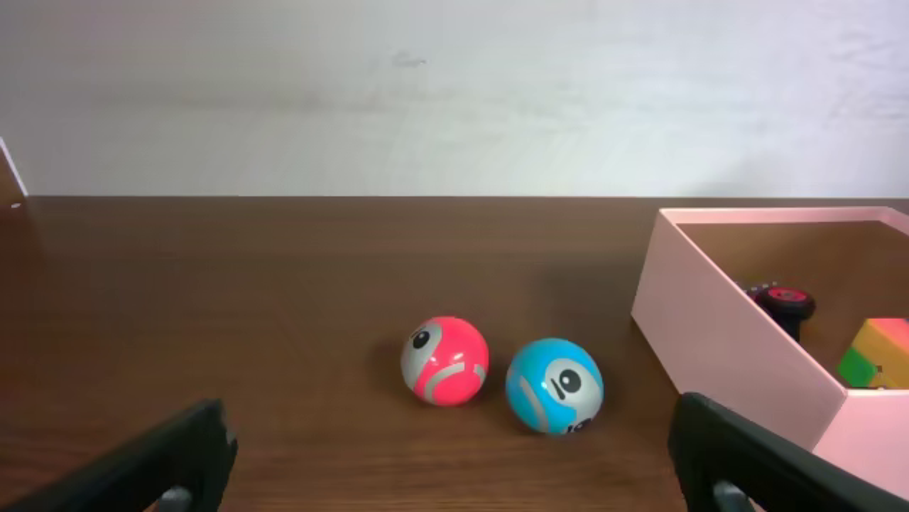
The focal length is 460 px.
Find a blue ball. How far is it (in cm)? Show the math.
Pixel: (554, 381)
Endpoints: (506, 386), (602, 386)
Size in pixels = 602 - 506 = 96 px
Real size ≈ 5.7 cm
Distance from the camera = focal length · real size / size in pixels = 460 · 5.7 / 96 = 27.3 cm
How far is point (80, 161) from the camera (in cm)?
58.9
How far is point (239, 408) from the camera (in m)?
0.307
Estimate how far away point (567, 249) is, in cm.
50.4
